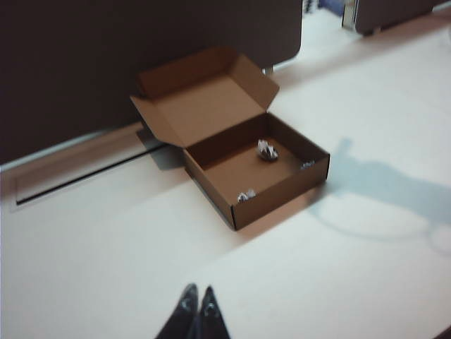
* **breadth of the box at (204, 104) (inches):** 9.5
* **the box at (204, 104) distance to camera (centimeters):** 70.4
